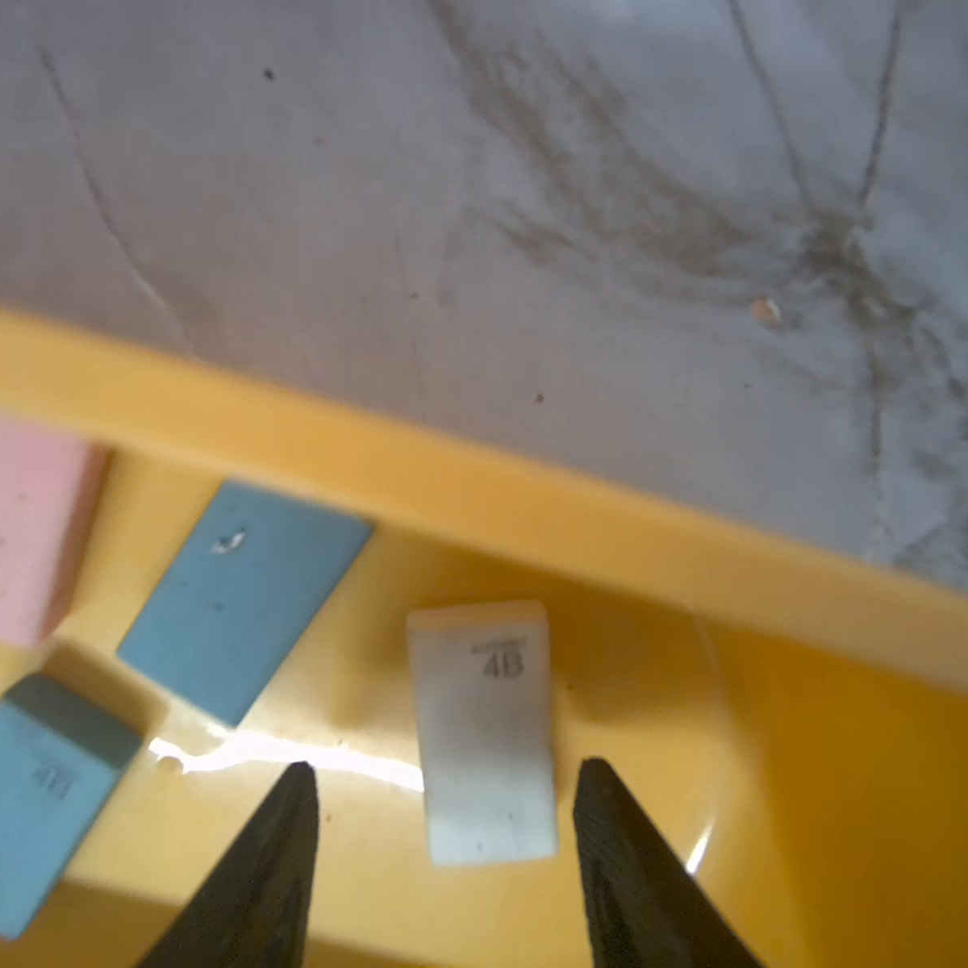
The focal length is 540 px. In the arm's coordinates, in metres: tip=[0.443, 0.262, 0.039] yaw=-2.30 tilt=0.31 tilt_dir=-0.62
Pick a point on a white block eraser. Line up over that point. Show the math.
White block eraser: at (483, 720)
Going straight down, the gripper lands at: (453, 782)
Gap right in the picture ≈ 0.005 m
Gap up in the picture ≈ 0.012 m
Picture right, in the arm's axes = (cos(yaw), sin(yaw)) = (cos(-2.30), sin(-2.30)) = (-0.666, -0.746)
Picture up, in the arm's axes = (-sin(yaw), cos(yaw)) = (0.746, -0.666)
Move = gap right × picture right + gap up × picture up = 0.005 × (-0.666, -0.746) + 0.012 × (0.746, -0.666) = (0.006, -0.012) m
Target = tip + move = (0.443, 0.262) + (0.006, -0.012) = (0.449, 0.250) m
Distance to move = √(0.006² + (-0.012)²) = 0.013 m
Lined up already (within 0.02 m)? 0.013 < 0.02, so yes
